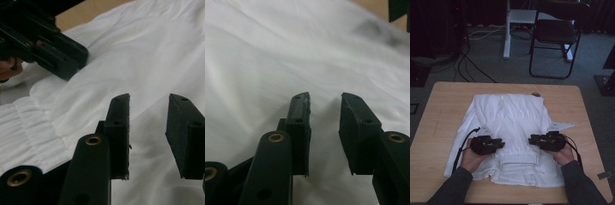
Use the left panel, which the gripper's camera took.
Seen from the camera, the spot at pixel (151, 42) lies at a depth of 28.6 centimetres.
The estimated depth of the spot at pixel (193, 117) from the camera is 7.5 centimetres.
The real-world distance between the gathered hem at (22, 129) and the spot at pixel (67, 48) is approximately 11.4 centimetres.
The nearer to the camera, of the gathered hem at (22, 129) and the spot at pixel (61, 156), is the spot at pixel (61, 156).
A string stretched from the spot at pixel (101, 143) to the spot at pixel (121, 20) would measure 34.8 centimetres.
